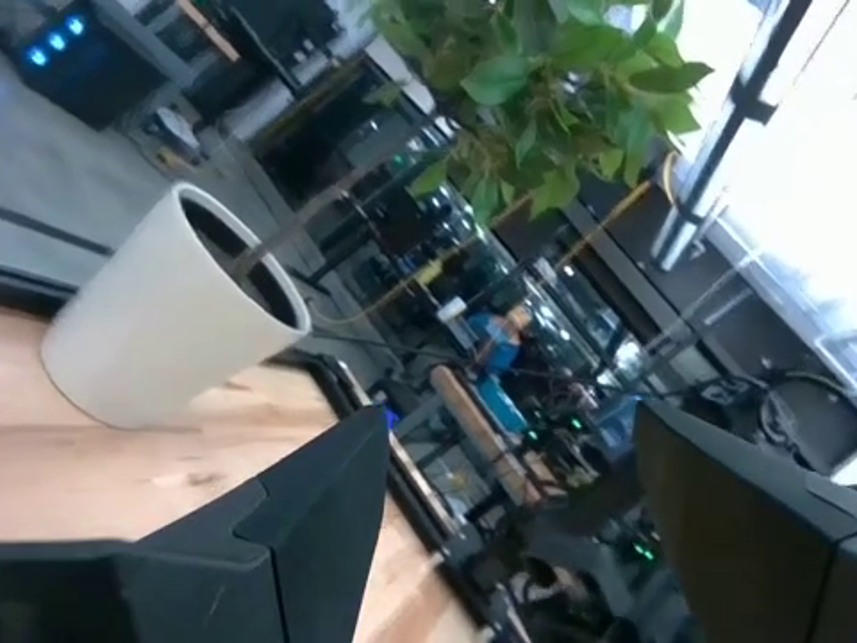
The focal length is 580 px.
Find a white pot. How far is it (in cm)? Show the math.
Pixel: (158, 331)
Edge pixels: (106, 262), (223, 380)
Span in pixels = sqrt((223 - 106)**2 + (380 - 262)**2) = 166 px
Real span ~ 10.7 cm
Depth = focal length * real span / span in pixels = 580 * 10.7 / 166 = 37.4 cm
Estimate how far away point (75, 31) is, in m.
2.94
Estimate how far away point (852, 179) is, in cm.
333.0
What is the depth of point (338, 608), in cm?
7.8
